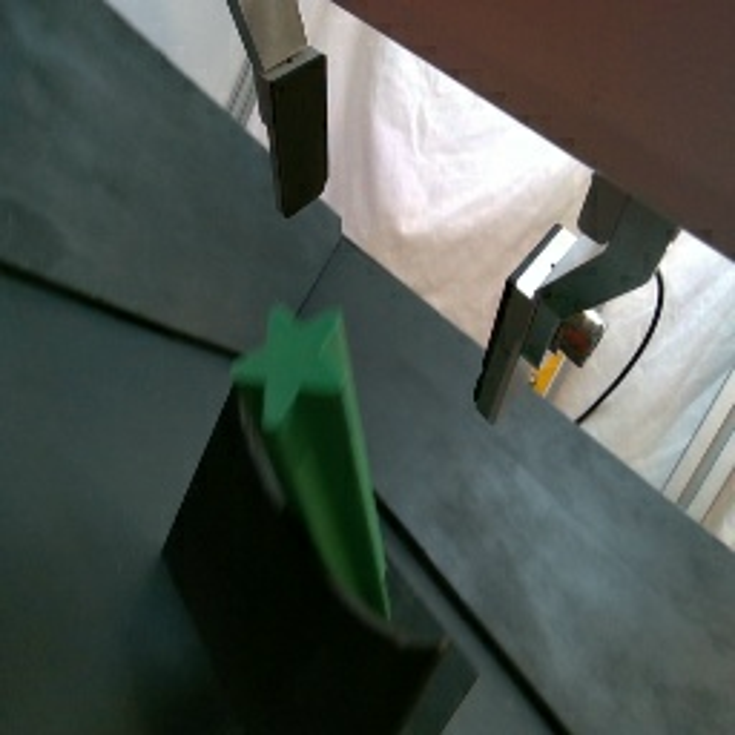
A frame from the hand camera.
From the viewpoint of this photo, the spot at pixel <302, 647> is 16 cm away.
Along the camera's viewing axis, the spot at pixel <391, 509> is 40 cm out.
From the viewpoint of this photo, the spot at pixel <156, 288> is 39 cm away.
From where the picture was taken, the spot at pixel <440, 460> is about 43 cm away.
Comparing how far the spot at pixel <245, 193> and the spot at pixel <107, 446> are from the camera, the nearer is the spot at pixel <107, 446>.
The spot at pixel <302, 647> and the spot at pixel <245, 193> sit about 42 cm from each other.
